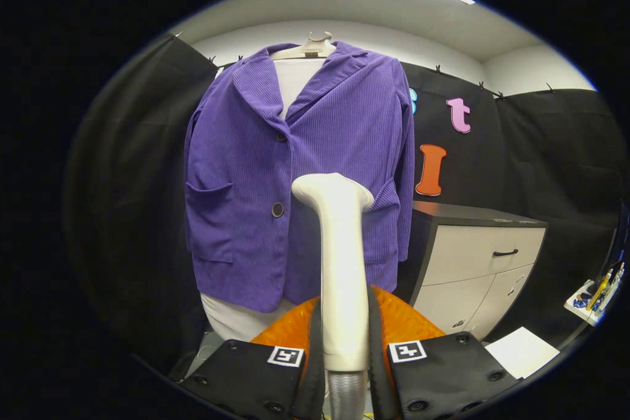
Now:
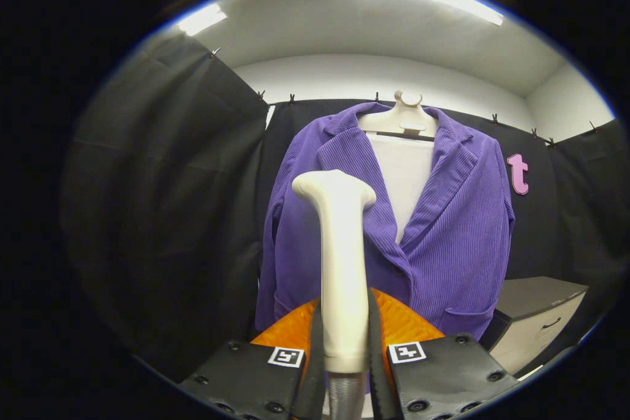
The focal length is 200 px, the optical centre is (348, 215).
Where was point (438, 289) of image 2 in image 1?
[320, 155]
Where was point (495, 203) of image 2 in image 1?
[383, 92]
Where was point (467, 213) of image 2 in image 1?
[349, 98]
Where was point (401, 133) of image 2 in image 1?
[303, 56]
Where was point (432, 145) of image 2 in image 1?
[325, 59]
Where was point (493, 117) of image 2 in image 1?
[436, 67]
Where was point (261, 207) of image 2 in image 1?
hidden
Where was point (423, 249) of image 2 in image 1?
[302, 122]
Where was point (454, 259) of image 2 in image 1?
[335, 131]
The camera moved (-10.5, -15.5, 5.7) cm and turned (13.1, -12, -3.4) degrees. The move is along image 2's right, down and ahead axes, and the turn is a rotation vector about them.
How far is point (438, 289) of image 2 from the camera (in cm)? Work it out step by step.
Match in image 1: (320, 155)
Lens distortion: too large to triangulate
Estimated depth ≈ 24.5 cm
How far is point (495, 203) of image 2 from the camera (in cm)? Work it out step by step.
Match in image 1: (383, 92)
Lens distortion: too large to triangulate
Estimated depth ≈ 27.2 cm
